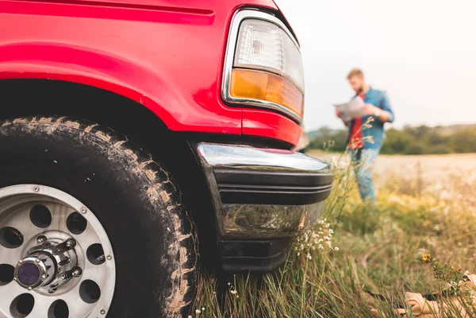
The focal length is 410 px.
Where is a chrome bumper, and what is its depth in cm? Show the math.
Pixel: (263, 189)
Edge pixels: (208, 180), (324, 200)
Apparent size = √((324 − 208)² + (200 − 180)²) = 118 px
Actual size ≈ 29.2 cm
Distance = focal length × actual size / apparent size = 410 × 29.2 / 118 = 101.5 cm
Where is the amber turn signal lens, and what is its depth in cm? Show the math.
Pixel: (266, 89)
Edge pixels: (232, 77), (303, 101)
Apparent size = √((303 − 232)² + (101 − 77)²) = 75 px
Actual size ≈ 19.6 cm
Distance = focal length × actual size / apparent size = 410 × 19.6 / 75 = 107.1 cm
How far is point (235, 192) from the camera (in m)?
0.990
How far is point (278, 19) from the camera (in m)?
1.121
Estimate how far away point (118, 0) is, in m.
1.018
